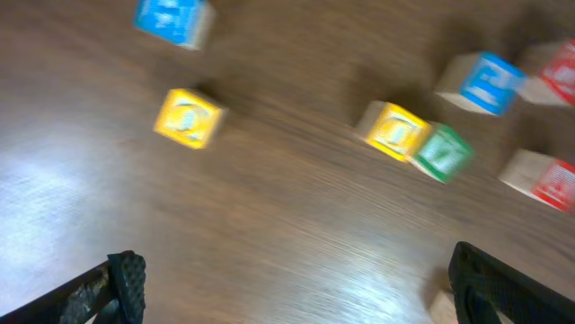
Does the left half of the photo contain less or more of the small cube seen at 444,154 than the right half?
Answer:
less
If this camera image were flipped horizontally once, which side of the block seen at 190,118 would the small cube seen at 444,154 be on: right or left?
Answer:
left
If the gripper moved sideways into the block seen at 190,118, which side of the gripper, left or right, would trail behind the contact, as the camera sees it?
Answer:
right
